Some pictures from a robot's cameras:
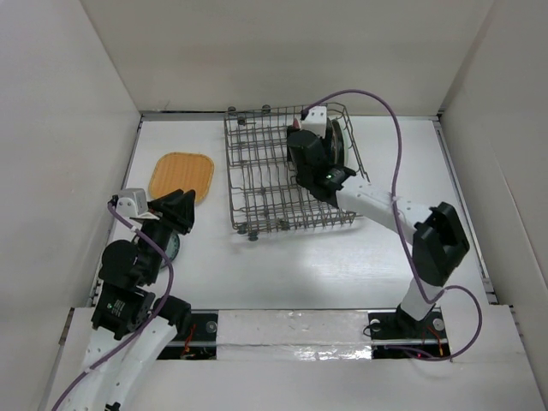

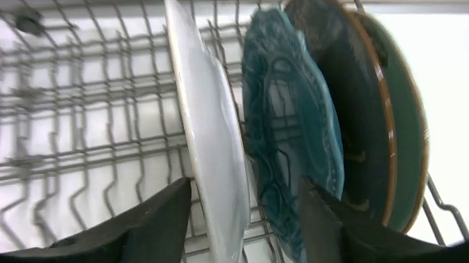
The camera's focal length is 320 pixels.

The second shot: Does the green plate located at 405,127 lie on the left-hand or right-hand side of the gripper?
right
